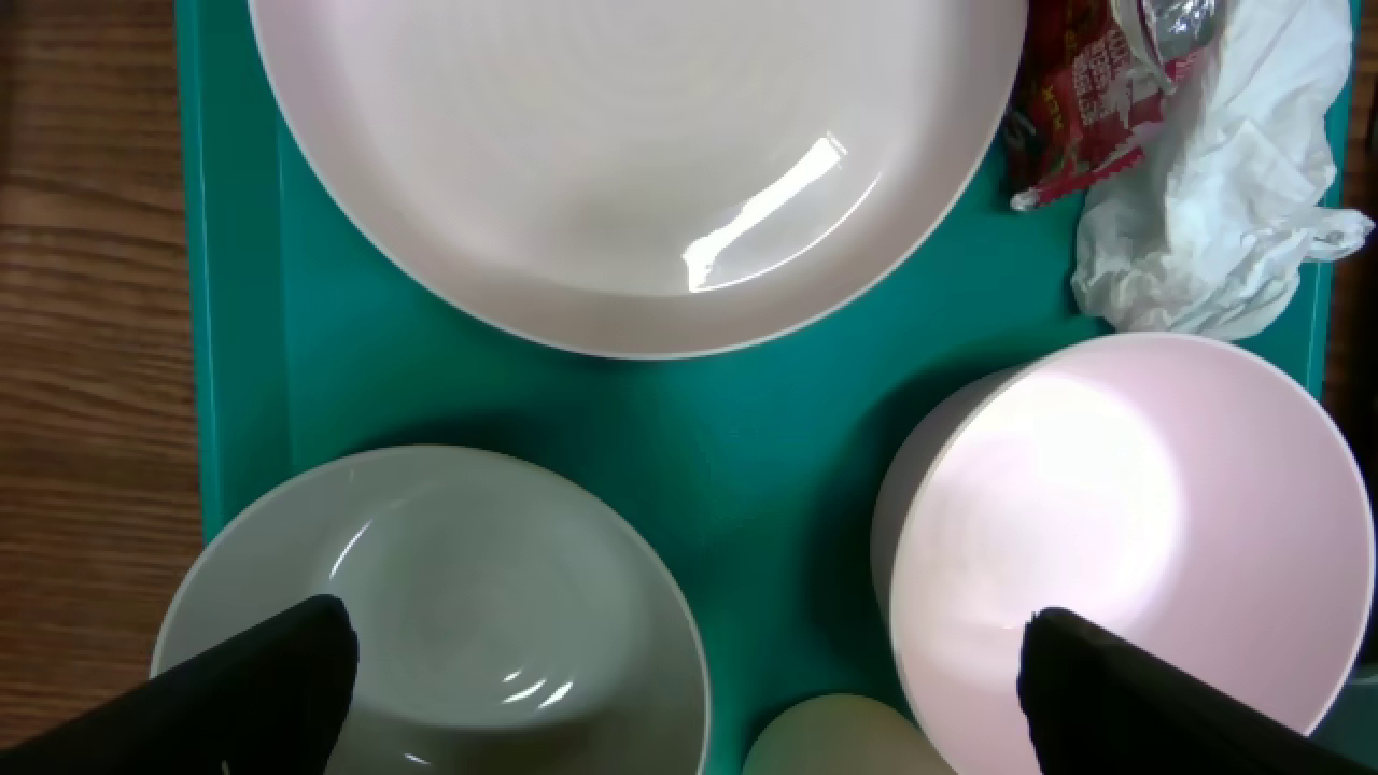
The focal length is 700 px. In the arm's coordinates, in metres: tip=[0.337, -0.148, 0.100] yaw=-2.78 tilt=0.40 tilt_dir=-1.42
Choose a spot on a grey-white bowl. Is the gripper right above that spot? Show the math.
Grey-white bowl: at (466, 603)
Where the gripper would land: (654, 486)
Offset right in the image ~ -0.053 m
Offset up in the image ~ -0.032 m
Image right, in the arm's axes = (cos(yaw), sin(yaw)) = (cos(-2.78), sin(-2.78)) = (-0.935, -0.354)
Image up, in the arm's axes = (-sin(yaw), cos(yaw)) = (0.354, -0.935)
Move = offset right * image right + offset up * image up = -0.053 * (-0.935, -0.354) + (-0.032) * (0.354, -0.935) = (0.038, 0.049) m
Target = tip + move = (0.337, -0.148) + (0.038, 0.049) = (0.375, -0.099) m
Length of the move = sqrt(0.038**2 + 0.049**2) = 0.062 m
Lined up (within 0.02 m)? 0.062 >= 0.02, so no
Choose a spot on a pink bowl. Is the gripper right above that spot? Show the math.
Pink bowl: at (1120, 537)
Where the gripper would land: (654, 486)
Offset right in the image ~ 0.138 m
Offset up in the image ~ -0.016 m
Image right, in the arm's axes = (cos(yaw), sin(yaw)) = (cos(-2.78), sin(-2.78)) = (-0.935, -0.354)
Image up, in the arm's axes = (-sin(yaw), cos(yaw)) = (0.354, -0.935)
Move = offset right * image right + offset up * image up = 0.138 * (-0.935, -0.354) + (-0.016) * (0.354, -0.935) = (-0.135, -0.034) m
Target = tip + move = (0.337, -0.148) + (-0.135, -0.034) = (0.202, -0.182) m
Length of the move = sqrt((-0.135)**2 + (-0.034)**2) = 0.139 m
Lined up (within 0.02 m)? 0.139 >= 0.02, so no
